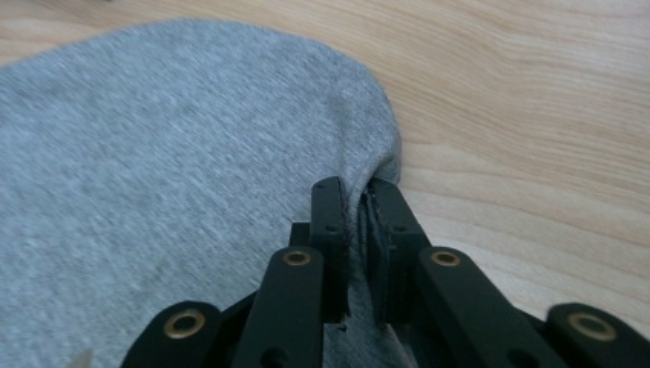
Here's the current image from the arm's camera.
[INFO] the point at column 207, row 192 depth from viewpoint: 9.9 cm
[INFO] the point at column 261, row 17 range from camera: 15.2 cm
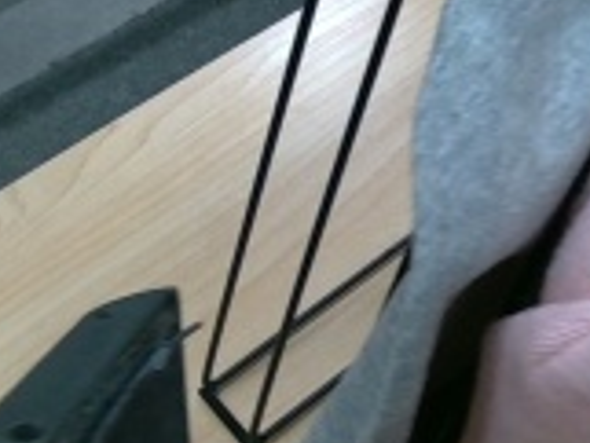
[INFO] the point at column 368, row 411 depth from viewpoint: 14.0 cm
[INFO] the point at column 555, row 64 range from camera: 14.7 cm
